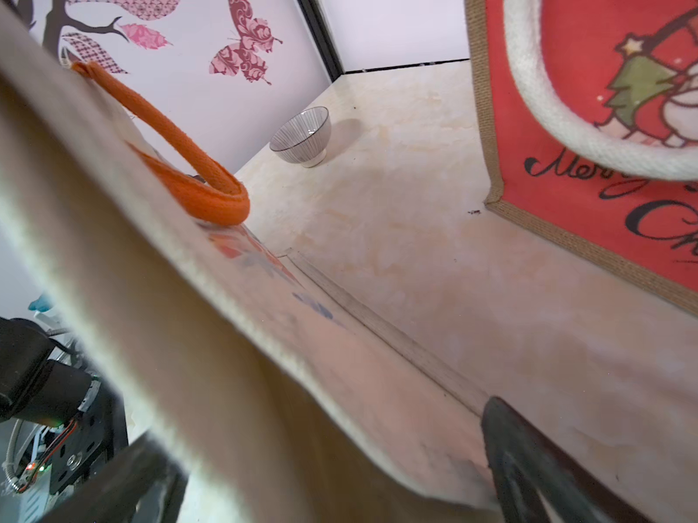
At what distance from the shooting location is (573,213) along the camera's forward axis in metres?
0.237

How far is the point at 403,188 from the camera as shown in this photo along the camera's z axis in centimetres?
38.0

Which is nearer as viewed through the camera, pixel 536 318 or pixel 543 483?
pixel 543 483

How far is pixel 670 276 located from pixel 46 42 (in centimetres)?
82.7

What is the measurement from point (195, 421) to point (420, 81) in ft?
1.992

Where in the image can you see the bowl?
(302, 136)

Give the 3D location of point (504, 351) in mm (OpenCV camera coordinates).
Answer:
(114, 62, 223)

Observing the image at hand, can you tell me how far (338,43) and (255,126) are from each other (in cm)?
28.6

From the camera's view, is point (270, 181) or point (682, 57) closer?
point (682, 57)

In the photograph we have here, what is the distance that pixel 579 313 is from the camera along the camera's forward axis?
21.8cm

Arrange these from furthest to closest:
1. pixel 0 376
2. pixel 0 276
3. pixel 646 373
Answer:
pixel 0 276 → pixel 0 376 → pixel 646 373

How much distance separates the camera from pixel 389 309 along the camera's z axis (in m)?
0.284

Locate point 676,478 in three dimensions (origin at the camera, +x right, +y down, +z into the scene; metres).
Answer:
(0.165, 0.102, 0.158)

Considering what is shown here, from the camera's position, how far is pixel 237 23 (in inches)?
24.21

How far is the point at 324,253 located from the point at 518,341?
8.83 inches

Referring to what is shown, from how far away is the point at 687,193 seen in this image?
0.572 ft

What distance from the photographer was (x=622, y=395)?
0.601 ft

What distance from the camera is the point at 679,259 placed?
0.193m
